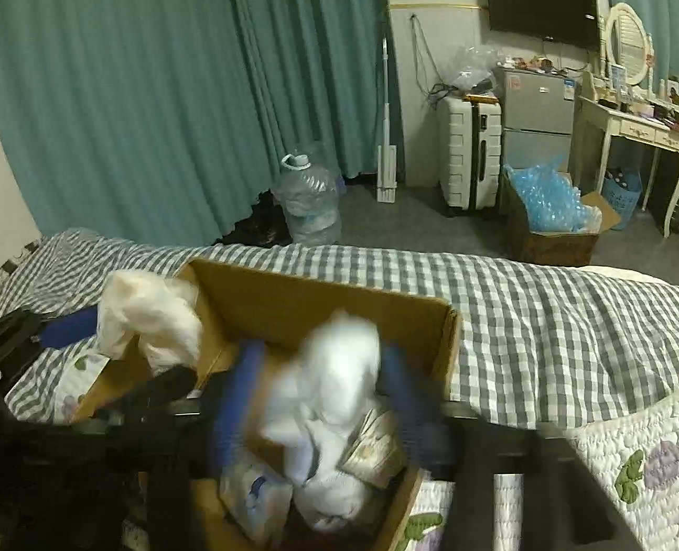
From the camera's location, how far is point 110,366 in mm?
184

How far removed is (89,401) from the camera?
0.164 meters

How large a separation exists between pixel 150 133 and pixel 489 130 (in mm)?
1469

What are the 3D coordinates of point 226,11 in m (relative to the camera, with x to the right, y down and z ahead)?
(-0.629, -1.515, 1.306)

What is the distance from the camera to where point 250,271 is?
0.230m

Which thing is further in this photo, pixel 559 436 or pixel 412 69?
pixel 412 69

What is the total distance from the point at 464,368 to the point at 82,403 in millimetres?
313

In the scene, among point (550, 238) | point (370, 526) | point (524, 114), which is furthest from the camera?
point (524, 114)

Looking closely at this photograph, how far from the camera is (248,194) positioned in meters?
1.812

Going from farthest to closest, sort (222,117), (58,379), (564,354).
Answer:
(222,117)
(58,379)
(564,354)

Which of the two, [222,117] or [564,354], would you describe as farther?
[222,117]

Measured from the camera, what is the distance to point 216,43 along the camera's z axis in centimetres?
129.7

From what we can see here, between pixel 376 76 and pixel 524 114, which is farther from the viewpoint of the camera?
pixel 376 76

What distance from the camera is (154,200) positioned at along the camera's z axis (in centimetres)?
112.4

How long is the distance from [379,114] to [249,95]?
0.800 metres

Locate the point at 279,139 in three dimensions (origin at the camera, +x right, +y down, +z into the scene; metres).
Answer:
(-0.379, -0.876, 1.932)

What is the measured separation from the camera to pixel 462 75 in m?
1.223

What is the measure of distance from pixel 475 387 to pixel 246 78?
200.0 centimetres

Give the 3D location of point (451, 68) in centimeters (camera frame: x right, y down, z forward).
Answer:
(61.1, -109.0, 138.9)

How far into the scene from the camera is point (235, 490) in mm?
175

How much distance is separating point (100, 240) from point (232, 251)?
389 millimetres

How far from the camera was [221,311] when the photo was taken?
28.7 centimetres

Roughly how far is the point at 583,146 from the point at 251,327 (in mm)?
1939
